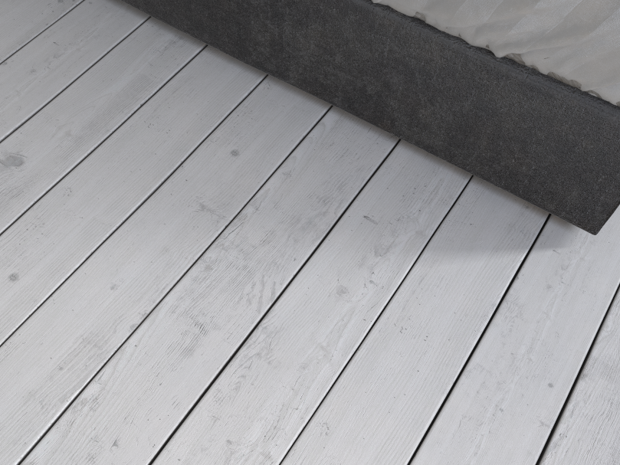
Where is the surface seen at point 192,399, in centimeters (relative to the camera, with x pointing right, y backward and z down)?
(-20, -114, 28)

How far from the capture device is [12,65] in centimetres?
155

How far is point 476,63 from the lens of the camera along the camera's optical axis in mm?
1190

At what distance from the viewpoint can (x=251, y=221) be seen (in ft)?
4.42

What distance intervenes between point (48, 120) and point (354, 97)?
662mm

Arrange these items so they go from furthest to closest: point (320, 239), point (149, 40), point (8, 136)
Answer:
1. point (149, 40)
2. point (8, 136)
3. point (320, 239)

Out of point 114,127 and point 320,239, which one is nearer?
point 320,239

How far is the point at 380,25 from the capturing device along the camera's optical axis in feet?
4.10

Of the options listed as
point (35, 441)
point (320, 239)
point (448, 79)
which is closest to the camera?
point (35, 441)

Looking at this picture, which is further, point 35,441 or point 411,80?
point 411,80

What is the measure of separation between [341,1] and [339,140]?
31cm

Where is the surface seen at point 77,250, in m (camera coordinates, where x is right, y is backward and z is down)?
(-0.45, -1.29, 0.03)

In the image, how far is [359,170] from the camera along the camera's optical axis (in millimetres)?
1429

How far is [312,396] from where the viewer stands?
3.78 feet

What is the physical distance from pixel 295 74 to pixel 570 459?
917 mm

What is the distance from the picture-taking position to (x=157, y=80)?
1.55m

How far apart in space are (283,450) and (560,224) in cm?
72

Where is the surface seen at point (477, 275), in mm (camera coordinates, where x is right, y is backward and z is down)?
(319, -1303, 82)

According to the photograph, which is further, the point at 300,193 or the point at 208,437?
the point at 300,193

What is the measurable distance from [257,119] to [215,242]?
0.33 m

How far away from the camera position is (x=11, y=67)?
1548 mm

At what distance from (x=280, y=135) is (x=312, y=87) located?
0.41 feet

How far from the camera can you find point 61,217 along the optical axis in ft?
4.36
